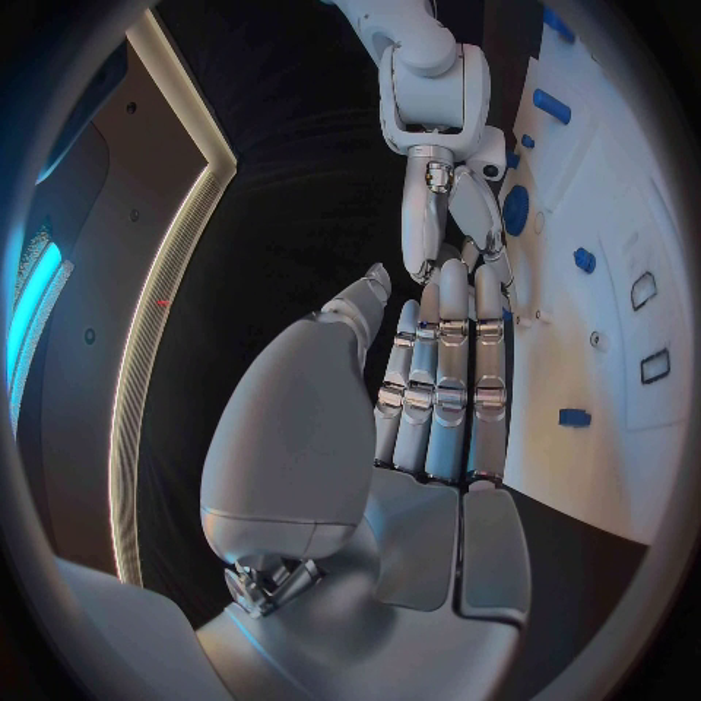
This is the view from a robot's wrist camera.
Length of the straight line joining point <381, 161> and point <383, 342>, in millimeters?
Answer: 803
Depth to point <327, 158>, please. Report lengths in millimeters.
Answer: 960
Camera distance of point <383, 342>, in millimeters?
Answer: 679
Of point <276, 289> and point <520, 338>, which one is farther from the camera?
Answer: point <276, 289>
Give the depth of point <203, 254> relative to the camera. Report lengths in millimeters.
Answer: 1028
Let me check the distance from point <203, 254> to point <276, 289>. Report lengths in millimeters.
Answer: 720
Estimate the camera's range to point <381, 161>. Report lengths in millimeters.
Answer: 875
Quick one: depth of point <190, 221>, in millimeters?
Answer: 963
